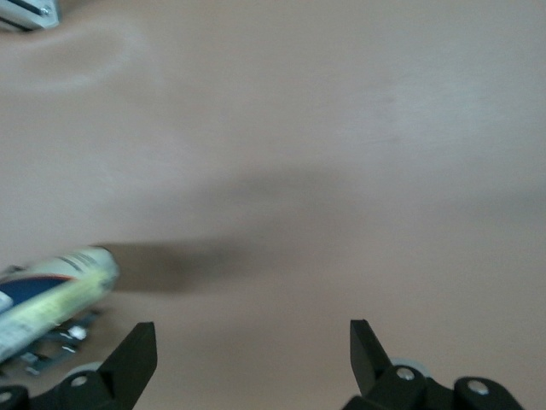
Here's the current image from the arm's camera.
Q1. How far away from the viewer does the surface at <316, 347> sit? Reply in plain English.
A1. In camera coordinates, the surface at <316, 347> has a depth of 0.453 metres.

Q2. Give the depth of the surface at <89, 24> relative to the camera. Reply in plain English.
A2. The surface at <89, 24> lies at roughly 0.427 metres from the camera.

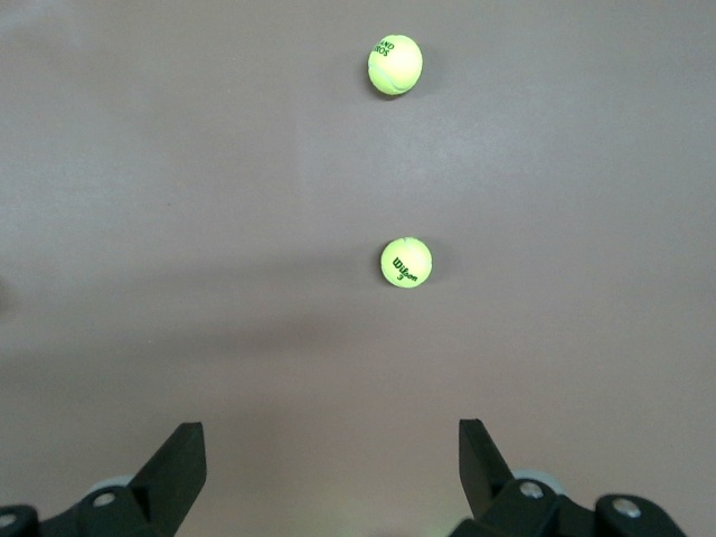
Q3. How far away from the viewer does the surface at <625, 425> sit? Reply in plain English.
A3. In camera coordinates, the surface at <625, 425> has a depth of 0.662 metres.

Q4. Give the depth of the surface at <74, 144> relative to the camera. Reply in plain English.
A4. The surface at <74, 144> lies at roughly 0.596 metres from the camera.

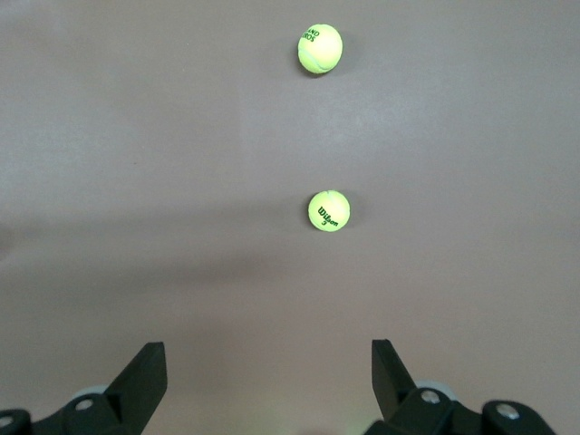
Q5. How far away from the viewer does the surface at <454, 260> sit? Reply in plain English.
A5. In camera coordinates, the surface at <454, 260> has a depth of 0.631 metres.

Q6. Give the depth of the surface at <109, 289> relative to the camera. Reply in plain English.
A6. The surface at <109, 289> lies at roughly 0.650 metres from the camera.

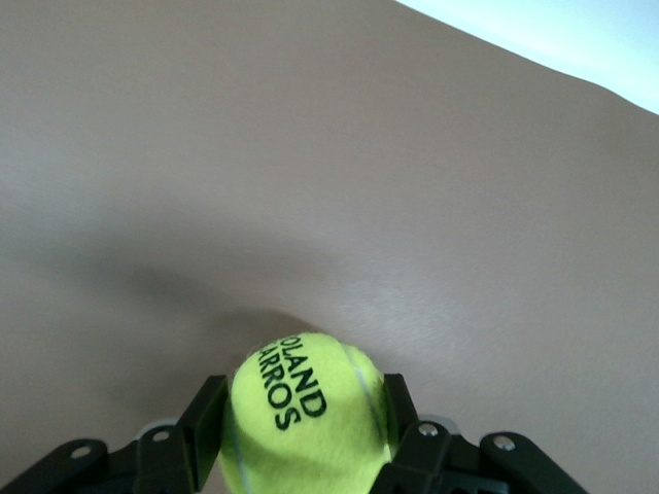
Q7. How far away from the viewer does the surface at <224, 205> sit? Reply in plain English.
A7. In camera coordinates, the surface at <224, 205> has a depth of 0.208 metres.

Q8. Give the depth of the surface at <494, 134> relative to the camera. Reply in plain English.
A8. The surface at <494, 134> lies at roughly 0.225 metres from the camera.

